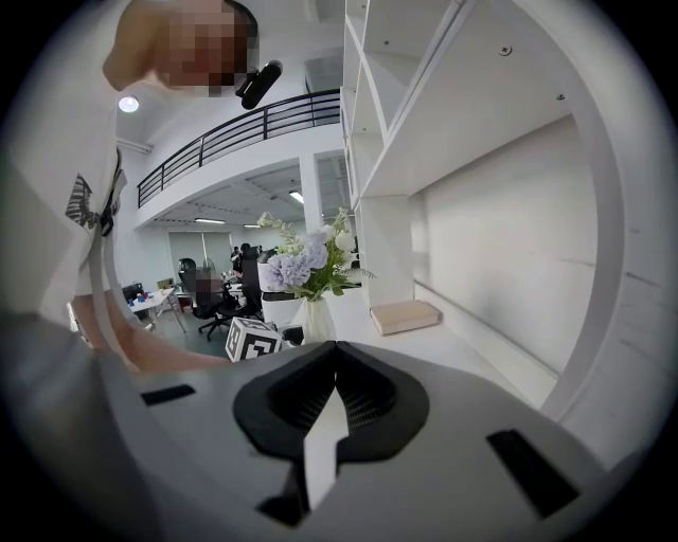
(1) How far does the camera sit from the point at column 282, row 266, in cm? Digits only.
Solution: 22.1
(2) At which pixel can you see the tan box, and how far away, in cm?
Solution: column 409, row 317, 52.4cm
(3) Which is the more distant of the point at column 315, row 197 and the point at column 377, row 303?
Solution: point at column 315, row 197
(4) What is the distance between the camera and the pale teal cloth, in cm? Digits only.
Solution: no pale teal cloth in view
